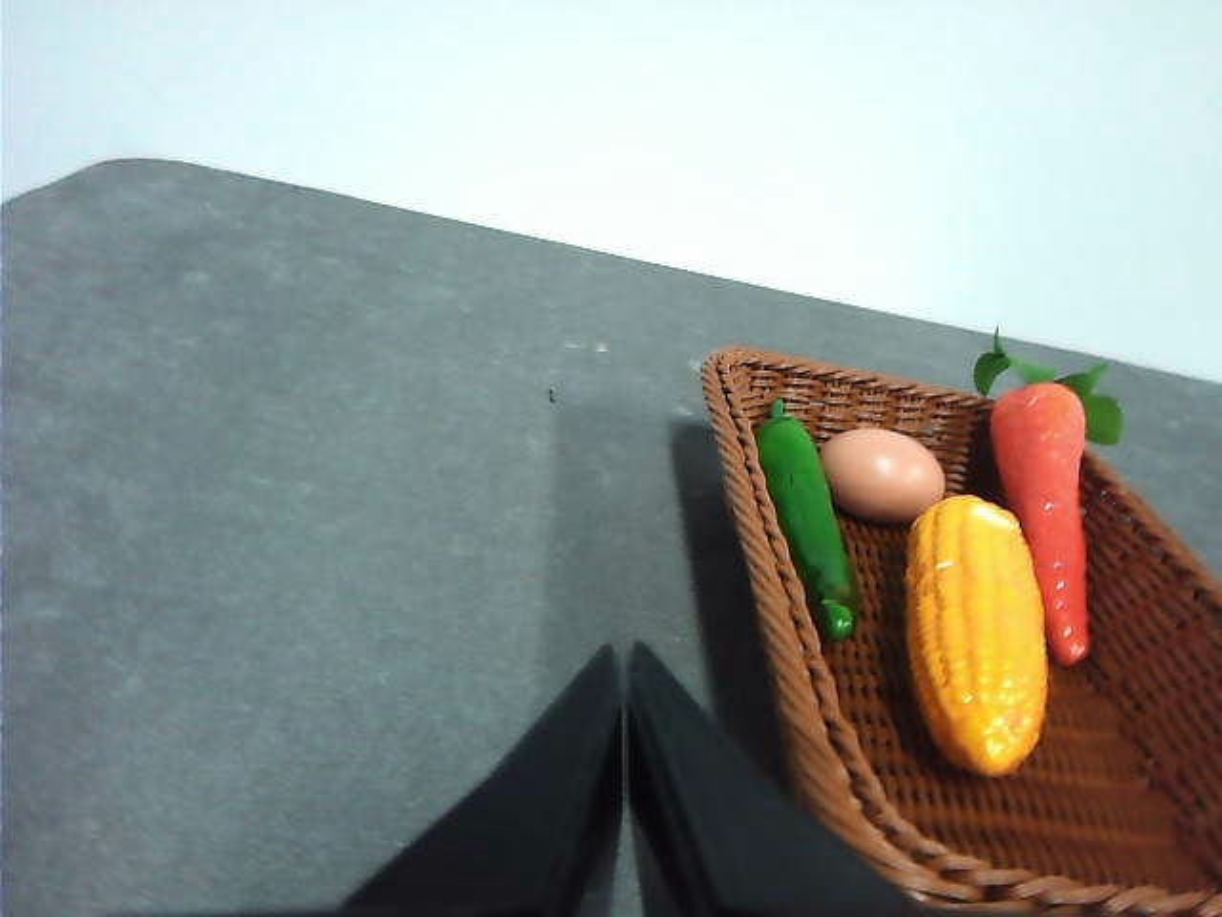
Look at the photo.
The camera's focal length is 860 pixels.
Q: Which way, left or right in the image, would the carrot be shoved if the green pepper near (806, 518) were pushed straight into it?
A: right
B: left
A: A
Q: To push the green pepper near (806, 518) toward the carrot, which side of the green pepper near (806, 518) does my hand go on, right or left, from the camera's view?
A: right
B: left
A: B
